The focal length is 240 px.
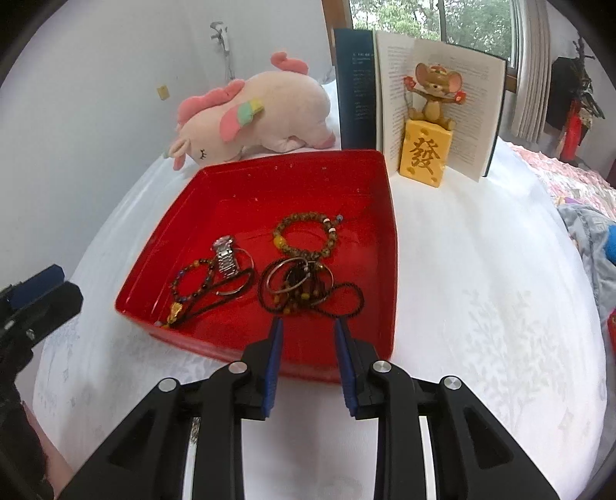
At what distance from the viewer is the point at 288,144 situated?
0.387 metres

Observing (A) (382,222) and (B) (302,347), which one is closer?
(B) (302,347)

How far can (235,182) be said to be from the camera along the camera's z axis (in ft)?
1.017

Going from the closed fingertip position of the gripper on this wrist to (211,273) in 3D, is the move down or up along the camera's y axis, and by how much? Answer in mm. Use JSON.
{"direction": "up", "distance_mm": 24}

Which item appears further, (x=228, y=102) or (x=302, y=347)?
(x=228, y=102)

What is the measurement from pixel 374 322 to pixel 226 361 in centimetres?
13.5

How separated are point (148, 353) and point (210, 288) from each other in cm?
11.1

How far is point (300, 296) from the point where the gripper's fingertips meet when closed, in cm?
8.4

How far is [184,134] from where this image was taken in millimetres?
320

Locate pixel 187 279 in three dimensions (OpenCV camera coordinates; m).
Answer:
(-0.146, 0.021, 0.263)

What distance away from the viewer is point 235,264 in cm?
24.3

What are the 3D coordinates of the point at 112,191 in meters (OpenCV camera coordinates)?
(-1.016, -0.372, 0.884)

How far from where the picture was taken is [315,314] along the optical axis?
21.0 centimetres

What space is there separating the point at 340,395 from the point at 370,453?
0.056 m

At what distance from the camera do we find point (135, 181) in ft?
3.326

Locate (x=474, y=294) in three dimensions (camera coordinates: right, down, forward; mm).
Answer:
(163, 31, 188)

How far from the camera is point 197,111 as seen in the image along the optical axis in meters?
0.313

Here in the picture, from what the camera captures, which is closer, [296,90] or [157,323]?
[157,323]

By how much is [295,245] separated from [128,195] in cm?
54.7

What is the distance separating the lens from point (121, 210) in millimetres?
441

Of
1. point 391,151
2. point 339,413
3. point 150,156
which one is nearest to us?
point 339,413

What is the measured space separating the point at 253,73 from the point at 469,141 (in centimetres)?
166.7

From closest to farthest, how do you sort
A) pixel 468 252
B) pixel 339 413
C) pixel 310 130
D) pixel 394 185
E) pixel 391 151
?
pixel 339 413, pixel 468 252, pixel 391 151, pixel 394 185, pixel 310 130

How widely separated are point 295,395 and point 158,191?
48.9 cm

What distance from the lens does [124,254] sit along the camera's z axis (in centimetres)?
32.8

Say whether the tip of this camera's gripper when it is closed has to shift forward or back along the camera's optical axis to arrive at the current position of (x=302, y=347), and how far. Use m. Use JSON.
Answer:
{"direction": "forward", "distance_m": 0.065}

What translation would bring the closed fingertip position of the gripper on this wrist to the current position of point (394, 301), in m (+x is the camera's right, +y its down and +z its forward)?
(0.051, -0.013, 0.004)
